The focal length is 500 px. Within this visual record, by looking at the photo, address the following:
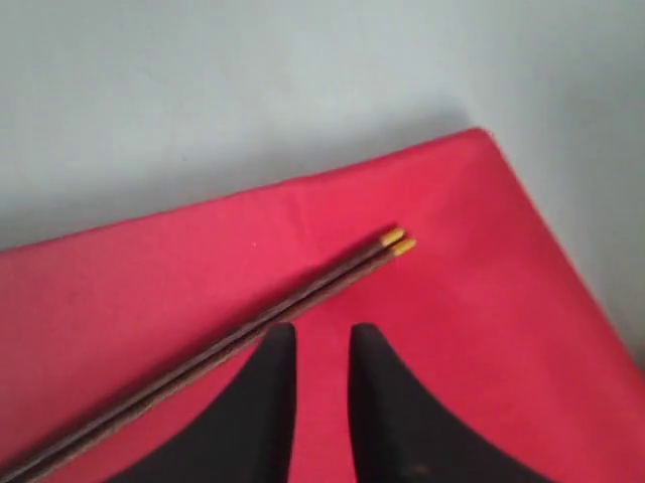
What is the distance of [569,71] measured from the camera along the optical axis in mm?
381

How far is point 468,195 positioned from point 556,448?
0.14 metres

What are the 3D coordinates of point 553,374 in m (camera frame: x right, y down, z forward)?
(0.123, 0.081, 0.264)

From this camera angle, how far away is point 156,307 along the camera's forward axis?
25.1cm

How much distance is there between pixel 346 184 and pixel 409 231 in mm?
46

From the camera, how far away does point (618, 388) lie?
0.860 feet

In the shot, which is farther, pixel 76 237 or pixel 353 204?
pixel 353 204

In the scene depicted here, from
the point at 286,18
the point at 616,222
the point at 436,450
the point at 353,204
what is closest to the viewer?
the point at 436,450

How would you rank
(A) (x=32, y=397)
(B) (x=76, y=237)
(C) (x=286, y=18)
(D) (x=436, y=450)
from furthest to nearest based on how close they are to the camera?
(C) (x=286, y=18) → (B) (x=76, y=237) → (A) (x=32, y=397) → (D) (x=436, y=450)

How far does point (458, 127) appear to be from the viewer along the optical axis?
340 mm

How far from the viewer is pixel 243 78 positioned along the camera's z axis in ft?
1.08

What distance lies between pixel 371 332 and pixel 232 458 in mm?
49

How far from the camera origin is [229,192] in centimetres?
29.2

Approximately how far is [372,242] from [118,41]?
0.21 m

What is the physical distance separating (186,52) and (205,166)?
0.09 metres

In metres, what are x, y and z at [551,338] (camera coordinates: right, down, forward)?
(0.125, 0.064, 0.272)

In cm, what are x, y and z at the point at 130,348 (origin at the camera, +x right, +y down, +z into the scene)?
(-9.1, 6.2, 24.1)

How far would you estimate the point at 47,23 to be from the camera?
1.070 ft

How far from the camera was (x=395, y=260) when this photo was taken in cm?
28.1

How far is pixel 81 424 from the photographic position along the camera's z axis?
0.22m

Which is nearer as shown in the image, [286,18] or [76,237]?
[76,237]

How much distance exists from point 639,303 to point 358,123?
202 mm

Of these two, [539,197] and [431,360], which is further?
[539,197]
